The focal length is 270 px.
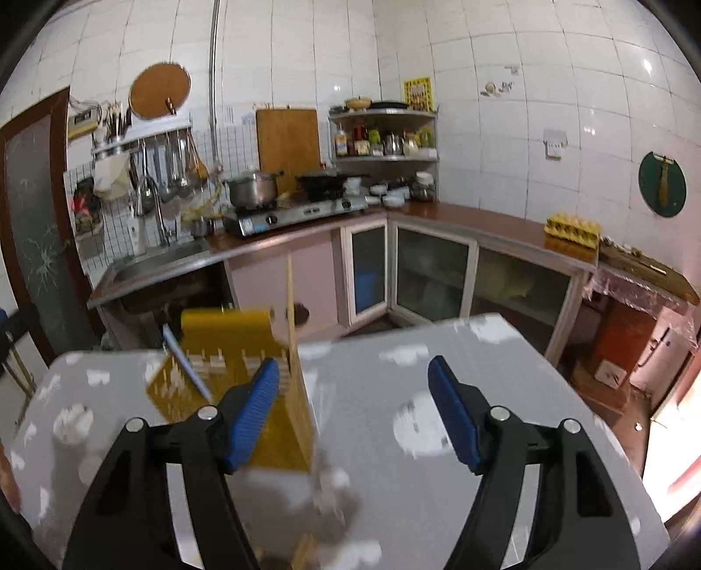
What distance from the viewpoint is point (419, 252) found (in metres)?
1.419

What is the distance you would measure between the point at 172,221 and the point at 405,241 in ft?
4.261

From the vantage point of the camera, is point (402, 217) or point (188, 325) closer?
point (188, 325)

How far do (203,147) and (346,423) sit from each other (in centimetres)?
153.8

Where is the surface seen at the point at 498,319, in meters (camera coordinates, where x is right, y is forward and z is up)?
(0.292, 0.478, -0.063)

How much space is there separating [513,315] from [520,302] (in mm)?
78

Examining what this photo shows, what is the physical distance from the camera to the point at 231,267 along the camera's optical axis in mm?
1026

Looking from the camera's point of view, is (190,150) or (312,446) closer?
(312,446)

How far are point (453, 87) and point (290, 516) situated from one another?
206.4cm

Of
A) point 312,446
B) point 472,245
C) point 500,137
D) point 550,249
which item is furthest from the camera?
point 500,137

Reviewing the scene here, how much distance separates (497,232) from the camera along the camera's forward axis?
105.1 cm

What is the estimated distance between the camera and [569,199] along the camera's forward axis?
106.7cm

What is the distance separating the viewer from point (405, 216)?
4.492ft

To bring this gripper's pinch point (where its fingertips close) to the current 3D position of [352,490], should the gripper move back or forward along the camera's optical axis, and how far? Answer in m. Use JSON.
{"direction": "forward", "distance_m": 0.097}

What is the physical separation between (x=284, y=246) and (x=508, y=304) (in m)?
1.062

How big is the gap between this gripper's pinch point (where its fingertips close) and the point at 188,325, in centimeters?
20.6

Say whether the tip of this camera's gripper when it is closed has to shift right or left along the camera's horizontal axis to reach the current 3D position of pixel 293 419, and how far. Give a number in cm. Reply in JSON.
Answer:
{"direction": "left", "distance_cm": 5.1}

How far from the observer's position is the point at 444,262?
1302 millimetres

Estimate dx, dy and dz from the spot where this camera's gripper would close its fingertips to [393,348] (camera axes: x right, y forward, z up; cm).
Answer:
(6.7, 30.1, -6.2)

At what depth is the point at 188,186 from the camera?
1158 millimetres

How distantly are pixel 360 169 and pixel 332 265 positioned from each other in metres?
0.907

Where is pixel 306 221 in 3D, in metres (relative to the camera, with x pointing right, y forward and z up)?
(-0.220, 1.265, 0.322)

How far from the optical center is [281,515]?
0.643 feet

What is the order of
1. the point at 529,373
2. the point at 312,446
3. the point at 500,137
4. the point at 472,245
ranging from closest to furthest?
the point at 312,446 < the point at 529,373 < the point at 472,245 < the point at 500,137

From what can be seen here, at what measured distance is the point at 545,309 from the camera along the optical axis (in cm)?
94.2

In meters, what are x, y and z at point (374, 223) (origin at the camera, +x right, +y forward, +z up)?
(0.122, 1.422, 0.346)
